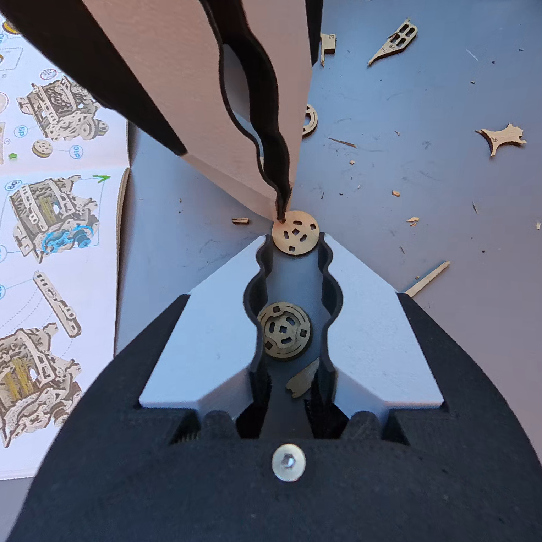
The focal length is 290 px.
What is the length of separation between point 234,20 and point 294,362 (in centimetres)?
13.2

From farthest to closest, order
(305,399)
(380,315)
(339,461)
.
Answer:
(305,399)
(380,315)
(339,461)

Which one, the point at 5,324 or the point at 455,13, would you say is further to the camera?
the point at 455,13

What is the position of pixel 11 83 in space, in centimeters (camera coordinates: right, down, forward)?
(-16.4, -11.9, 19.5)

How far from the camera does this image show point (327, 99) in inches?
6.97

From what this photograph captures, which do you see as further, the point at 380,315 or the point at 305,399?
the point at 305,399

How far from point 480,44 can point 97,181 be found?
0.855ft

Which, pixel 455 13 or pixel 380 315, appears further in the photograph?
pixel 455 13

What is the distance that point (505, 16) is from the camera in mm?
182

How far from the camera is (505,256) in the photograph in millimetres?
142

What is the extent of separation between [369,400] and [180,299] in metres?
0.064

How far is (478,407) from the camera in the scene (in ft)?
0.193

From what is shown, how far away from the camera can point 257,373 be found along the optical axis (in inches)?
2.90

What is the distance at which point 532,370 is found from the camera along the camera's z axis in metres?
0.127

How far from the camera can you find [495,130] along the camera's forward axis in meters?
0.161

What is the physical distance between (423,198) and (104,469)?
0.172m

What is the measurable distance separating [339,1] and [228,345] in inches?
9.95

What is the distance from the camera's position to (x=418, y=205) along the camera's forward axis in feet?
0.504

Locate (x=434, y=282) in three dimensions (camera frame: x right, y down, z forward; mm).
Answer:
(86, 6, 142)

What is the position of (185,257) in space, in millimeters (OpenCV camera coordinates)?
(-45, -7, 158)

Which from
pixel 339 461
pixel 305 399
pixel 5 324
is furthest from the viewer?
pixel 5 324

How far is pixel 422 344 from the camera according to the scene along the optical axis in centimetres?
7.4

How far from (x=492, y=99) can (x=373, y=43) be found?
87mm
